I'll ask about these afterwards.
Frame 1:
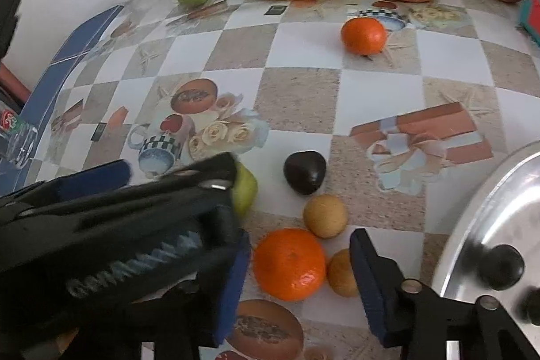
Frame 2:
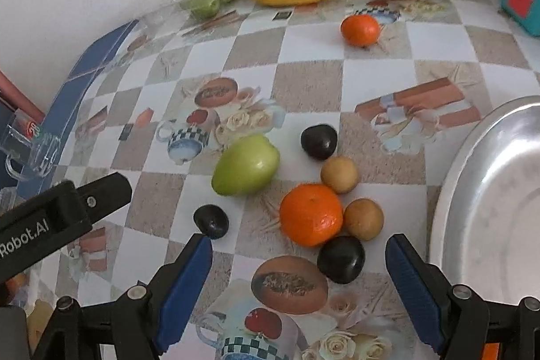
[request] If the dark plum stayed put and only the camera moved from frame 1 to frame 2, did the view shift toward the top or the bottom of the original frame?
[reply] the top
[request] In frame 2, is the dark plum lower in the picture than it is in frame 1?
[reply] yes
